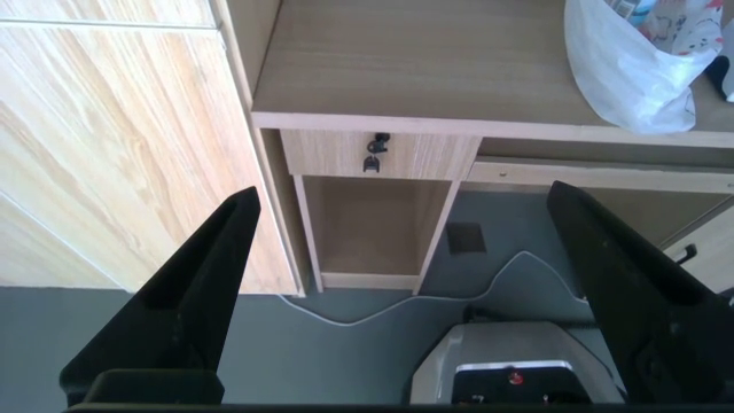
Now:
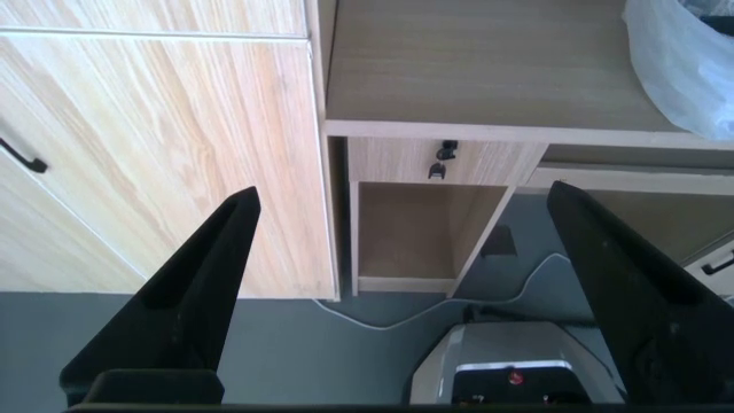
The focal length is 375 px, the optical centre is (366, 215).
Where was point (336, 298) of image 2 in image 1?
[300, 294]
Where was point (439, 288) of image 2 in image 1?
[404, 285]
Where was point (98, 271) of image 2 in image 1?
[55, 265]
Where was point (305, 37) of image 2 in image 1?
[214, 27]
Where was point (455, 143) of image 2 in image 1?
[387, 136]
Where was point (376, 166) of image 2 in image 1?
[314, 159]
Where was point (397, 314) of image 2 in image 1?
[361, 311]
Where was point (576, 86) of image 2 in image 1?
[510, 80]
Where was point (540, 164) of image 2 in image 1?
[477, 158]
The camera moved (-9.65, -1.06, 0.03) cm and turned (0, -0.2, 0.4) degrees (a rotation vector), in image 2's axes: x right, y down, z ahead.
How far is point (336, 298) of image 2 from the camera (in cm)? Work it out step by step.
Same point in image 1: (300, 294)
Lens distortion: small
Without the rotation = (300, 294) rotated by (0, 0.2, -0.4) degrees = (302, 294)
Disparity in x = 302 - 336 = -34 px
Pixels from centre = 302 - 366 = -64 px
Depth = (focal length * move right - pixels from centre * move ahead) / disparity = (375 * (-9.65) - (-64) * 0.03) / (-34) = (-3618.75 - (-1.92)) / (-34) = -3616.83 / (-34) = 106.4 cm
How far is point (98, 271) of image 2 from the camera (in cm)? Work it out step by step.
Same point in image 1: (55, 265)
Lens distortion: small
Without the rotation = (55, 265) rotated by (0, 0.2, -0.4) degrees = (58, 267)
Disparity in x = 58 - 98 = -40 px
Pixels from centre = 58 - 366 = -308 px
Depth = (focal length * move right - pixels from centre * move ahead) / disparity = (375 * (-9.65) - (-308) * 0.03) / (-40) = (-3618.75 - (-9.24)) / (-40) = -3609.51 / (-40) = 90.2 cm
